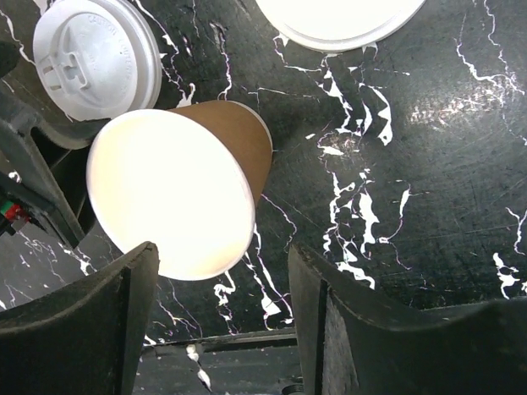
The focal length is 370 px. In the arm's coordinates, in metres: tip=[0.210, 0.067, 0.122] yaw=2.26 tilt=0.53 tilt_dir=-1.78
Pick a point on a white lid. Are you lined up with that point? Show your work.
White lid: pixel (96, 52)
Where the gripper would land: (237, 226)
Error right in the picture: about -0.124 m
Error up in the picture: about 0.065 m
Picture right, in the arm's axes = (cos(yaw), sin(yaw)) = (cos(2.26), sin(2.26)) = (-0.636, 0.772)
Picture up, in the arm's axes = (-sin(yaw), cos(yaw)) = (-0.772, -0.636)
Move = error right * picture right + error up * picture up = -0.124 * (-0.636, 0.772) + 0.065 * (-0.772, -0.636) = (0.029, -0.137) m
New position = tip + move = (0.210, 0.067) + (0.029, -0.137) = (0.239, -0.070) m
Length of the move = sqrt(0.029^2 + (-0.137)^2) = 0.140 m
Lined up (within 0.02 m)? 0.140 >= 0.02, so no
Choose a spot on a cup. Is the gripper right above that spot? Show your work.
Cup: pixel (180, 160)
Where the gripper would land: (237, 226)
Error right in the picture: about -0.028 m
Error up in the picture: about 0.027 m
Picture right, in the arm's axes = (cos(yaw), sin(yaw)) = (cos(2.26), sin(2.26)) = (-0.636, 0.772)
Picture up, in the arm's axes = (-sin(yaw), cos(yaw)) = (-0.772, -0.636)
Move = error right * picture right + error up * picture up = -0.028 * (-0.636, 0.772) + 0.027 * (-0.772, -0.636) = (-0.003, -0.039) m
New position = tip + move = (0.210, 0.067) + (-0.003, -0.039) = (0.207, 0.028) m
Length of the move = sqrt((-0.003)^2 + (-0.039)^2) = 0.039 m
Lined up (within 0.02 m)? 0.039 >= 0.02, so no
